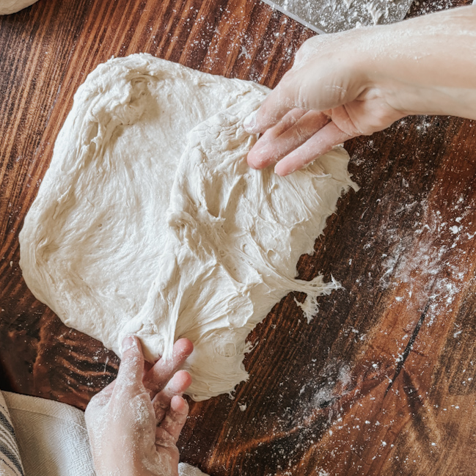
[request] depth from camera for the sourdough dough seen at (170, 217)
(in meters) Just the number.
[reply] 0.572
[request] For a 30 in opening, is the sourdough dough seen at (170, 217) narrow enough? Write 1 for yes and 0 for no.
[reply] 1
